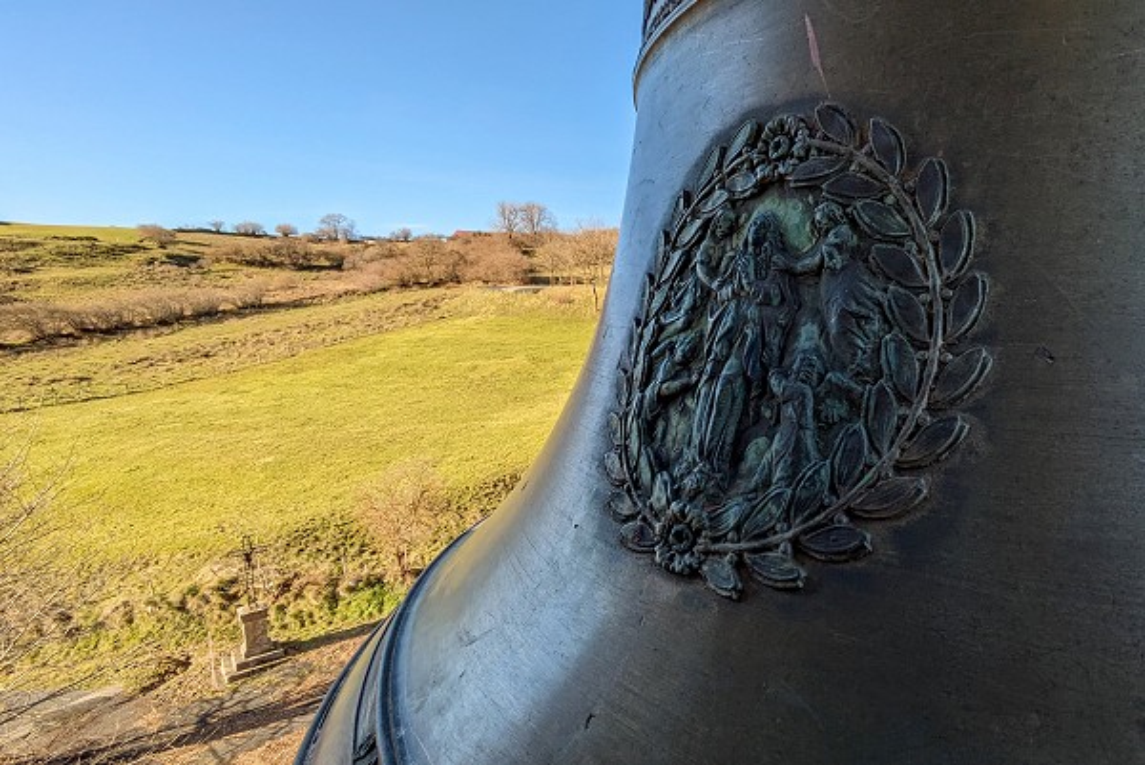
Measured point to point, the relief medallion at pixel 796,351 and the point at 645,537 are 15.1 cm apart.
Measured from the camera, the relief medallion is 52.6 cm away.
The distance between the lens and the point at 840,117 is 52.7 cm.
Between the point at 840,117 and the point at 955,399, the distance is 19.0 cm.
